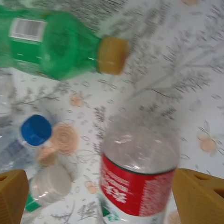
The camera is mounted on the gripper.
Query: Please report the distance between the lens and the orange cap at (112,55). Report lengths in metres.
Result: ~0.143 metres
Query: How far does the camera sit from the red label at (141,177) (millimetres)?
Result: ~125 millimetres
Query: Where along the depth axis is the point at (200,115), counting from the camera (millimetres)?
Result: ~174 millimetres
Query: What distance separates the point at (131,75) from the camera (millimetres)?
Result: ~186 millimetres
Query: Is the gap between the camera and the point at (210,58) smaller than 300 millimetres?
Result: yep
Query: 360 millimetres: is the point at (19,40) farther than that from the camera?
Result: nope
